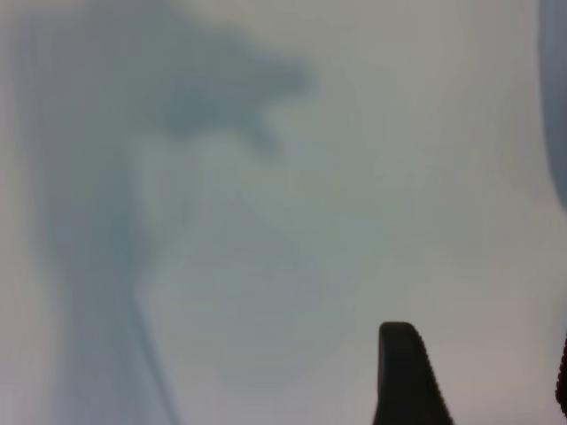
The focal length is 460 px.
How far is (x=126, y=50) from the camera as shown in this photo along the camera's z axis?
0.330m

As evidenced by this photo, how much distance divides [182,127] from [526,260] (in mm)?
273

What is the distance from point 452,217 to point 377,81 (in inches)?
4.50

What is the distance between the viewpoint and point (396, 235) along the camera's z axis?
33.9cm

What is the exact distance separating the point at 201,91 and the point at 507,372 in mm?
307

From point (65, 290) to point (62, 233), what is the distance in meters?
0.042

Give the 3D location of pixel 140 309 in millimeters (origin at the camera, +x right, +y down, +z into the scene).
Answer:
(-109, 79, 336)

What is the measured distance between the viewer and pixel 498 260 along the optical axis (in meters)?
0.342

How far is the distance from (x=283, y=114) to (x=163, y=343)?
0.189m

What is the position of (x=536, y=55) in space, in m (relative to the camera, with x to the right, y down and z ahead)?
(0.182, -0.107, 0.340)

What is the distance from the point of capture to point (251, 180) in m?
0.336

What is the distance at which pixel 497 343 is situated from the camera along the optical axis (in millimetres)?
343

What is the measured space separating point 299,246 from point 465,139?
14.6 cm

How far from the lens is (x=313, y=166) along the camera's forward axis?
0.337 m

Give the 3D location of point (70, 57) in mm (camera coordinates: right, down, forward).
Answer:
(-156, -102, 328)

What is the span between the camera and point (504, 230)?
34.2 cm

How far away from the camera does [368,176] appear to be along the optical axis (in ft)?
1.110

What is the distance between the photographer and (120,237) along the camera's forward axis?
33.4 centimetres
